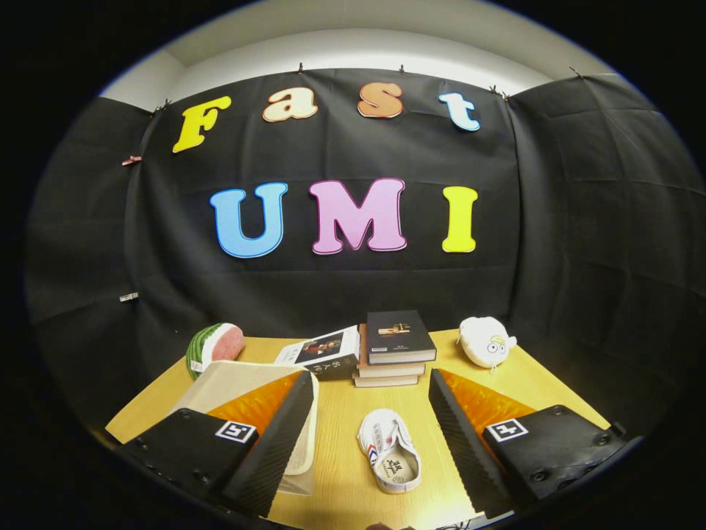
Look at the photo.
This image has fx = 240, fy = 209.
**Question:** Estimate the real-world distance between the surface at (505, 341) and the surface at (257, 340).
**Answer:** My estimate is 0.864 meters.

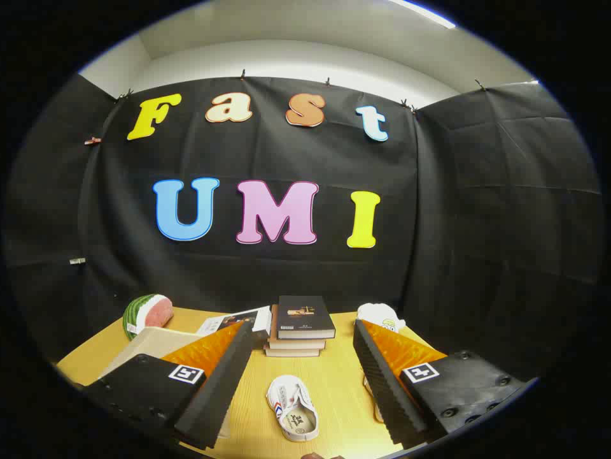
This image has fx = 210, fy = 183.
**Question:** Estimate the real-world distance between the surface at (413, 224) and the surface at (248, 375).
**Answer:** My estimate is 1.146 meters.

